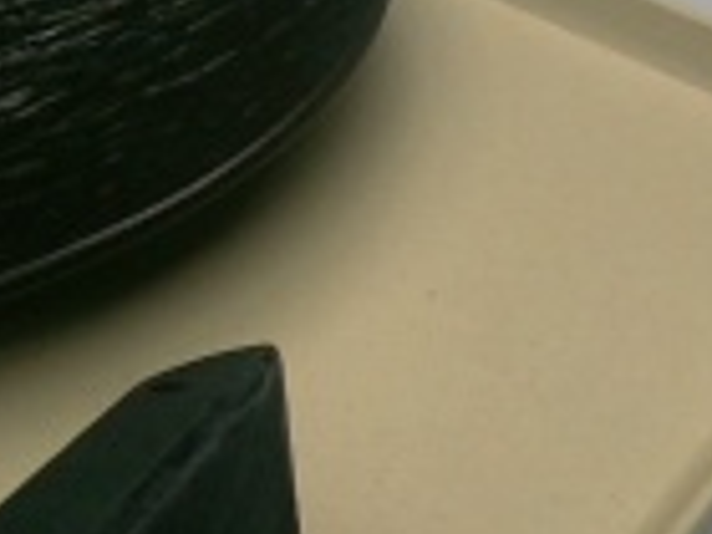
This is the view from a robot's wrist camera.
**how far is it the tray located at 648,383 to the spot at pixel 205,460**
10.7 cm.

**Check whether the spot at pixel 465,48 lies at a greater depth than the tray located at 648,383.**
Yes.

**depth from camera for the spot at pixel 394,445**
16.7 cm.

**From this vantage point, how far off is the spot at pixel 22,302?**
19.3 cm.

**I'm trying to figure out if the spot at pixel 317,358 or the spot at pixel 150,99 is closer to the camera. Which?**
The spot at pixel 317,358.

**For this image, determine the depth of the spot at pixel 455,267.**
19.3 cm.

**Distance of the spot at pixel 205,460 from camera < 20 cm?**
Yes.

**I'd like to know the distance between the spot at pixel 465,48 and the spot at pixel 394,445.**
10.3 cm.

